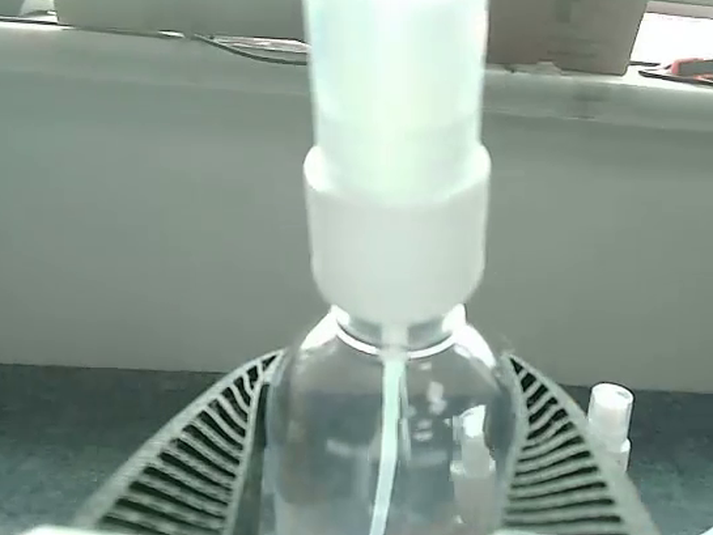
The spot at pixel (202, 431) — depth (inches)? 3.8 in
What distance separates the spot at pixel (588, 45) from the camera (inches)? 16.8 in
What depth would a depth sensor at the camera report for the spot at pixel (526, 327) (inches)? 19.9 in
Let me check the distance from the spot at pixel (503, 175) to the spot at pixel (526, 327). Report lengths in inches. 5.4 in
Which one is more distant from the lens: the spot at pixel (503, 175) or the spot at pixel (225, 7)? the spot at pixel (503, 175)
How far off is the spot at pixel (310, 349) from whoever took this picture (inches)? 4.2 in
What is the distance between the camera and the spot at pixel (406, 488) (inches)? 3.8 in
